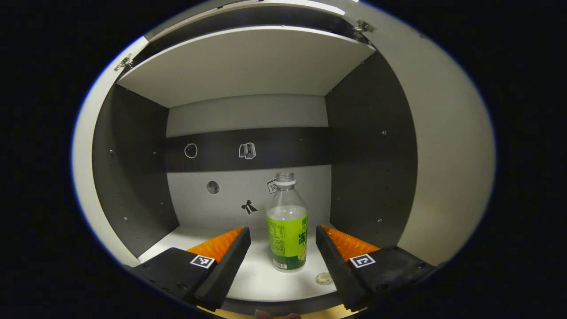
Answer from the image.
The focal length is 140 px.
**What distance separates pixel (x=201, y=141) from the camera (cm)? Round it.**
About 35 centimeters.

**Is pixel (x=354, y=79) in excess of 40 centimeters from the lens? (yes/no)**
No

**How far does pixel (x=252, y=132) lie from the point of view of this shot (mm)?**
Its depth is about 369 millimeters.

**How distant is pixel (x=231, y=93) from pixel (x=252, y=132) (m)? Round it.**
About 0.15 meters apart.

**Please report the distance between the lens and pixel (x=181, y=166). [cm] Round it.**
Its depth is about 35 centimeters.

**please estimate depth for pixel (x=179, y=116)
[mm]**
About 339 millimeters from the camera.

